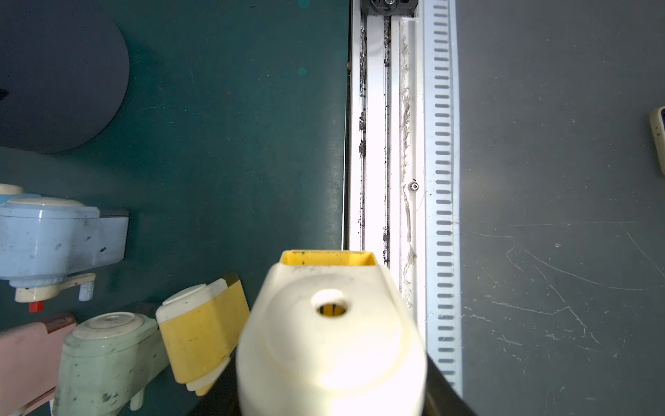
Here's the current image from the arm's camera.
Pixel (249, 133) farther than the sharpener @ (331, 342) by?
A) 8.9 inches B) 18.8 inches C) 4.2 inches D) 39.7 inches
A
Give me the depth of pixel (237, 302).
A) 9.6 inches B) 5.8 inches
A
What distance is pixel (342, 182) from the camera at?
A) 11.0 inches B) 7.7 inches C) 5.4 inches
A
Between pixel (139, 130) and the sharpener @ (331, 342), how far is it?
A) 6.8 inches B) 27.0 inches C) 13.6 inches
C
How far is pixel (604, 221) from where the picture was taken?
A) 10.5 inches B) 5.9 inches C) 18.6 inches D) 3.4 inches
A
depth from camera for pixel (553, 235)
A) 5.8 inches B) 10.5 inches
B
